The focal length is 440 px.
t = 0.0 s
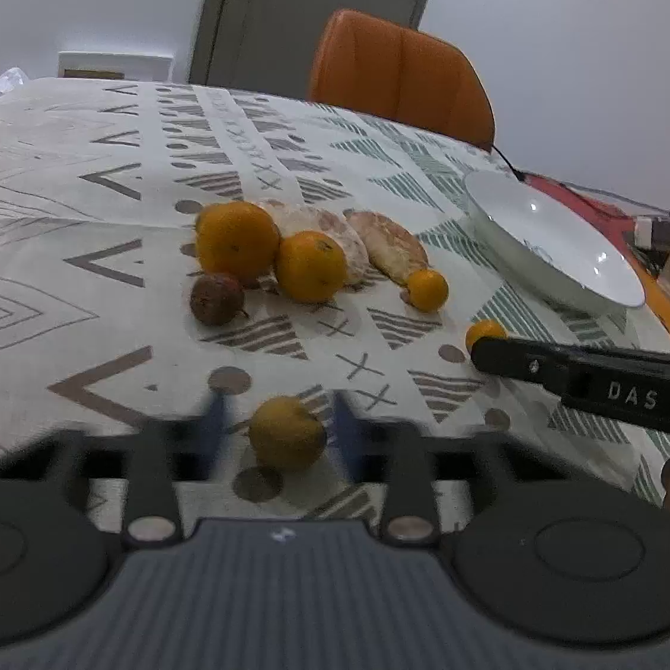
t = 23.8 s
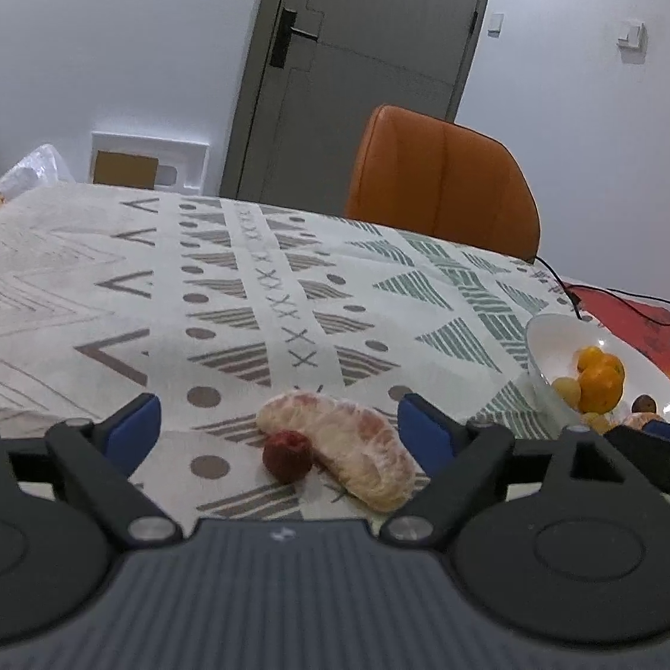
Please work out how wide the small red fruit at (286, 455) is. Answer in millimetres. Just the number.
24
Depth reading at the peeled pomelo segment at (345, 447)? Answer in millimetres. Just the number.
211
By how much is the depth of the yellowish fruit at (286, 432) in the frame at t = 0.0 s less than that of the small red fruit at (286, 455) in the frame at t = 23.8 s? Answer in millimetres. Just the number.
56
